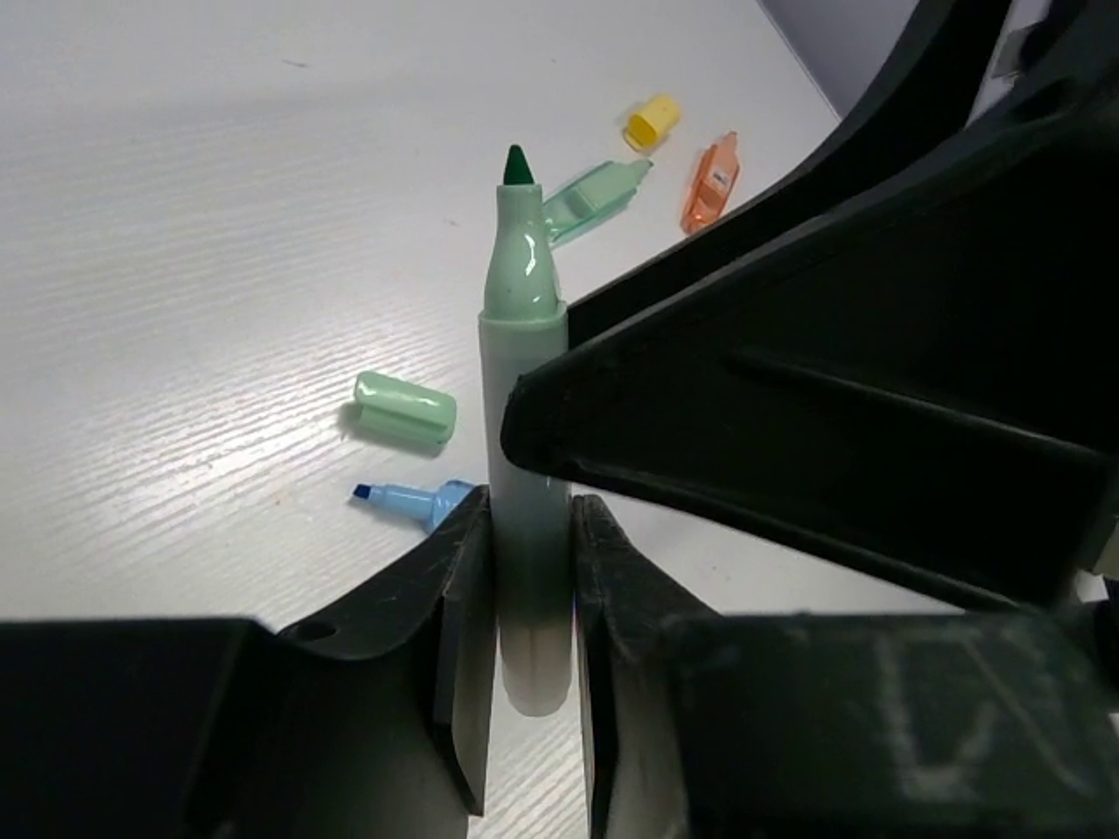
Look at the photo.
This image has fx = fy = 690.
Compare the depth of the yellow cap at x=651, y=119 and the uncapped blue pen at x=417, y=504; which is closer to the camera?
uncapped blue pen
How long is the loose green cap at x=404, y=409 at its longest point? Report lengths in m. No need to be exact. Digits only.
0.04
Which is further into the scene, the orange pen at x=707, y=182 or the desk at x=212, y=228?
orange pen
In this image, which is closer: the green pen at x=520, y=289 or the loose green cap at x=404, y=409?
green pen
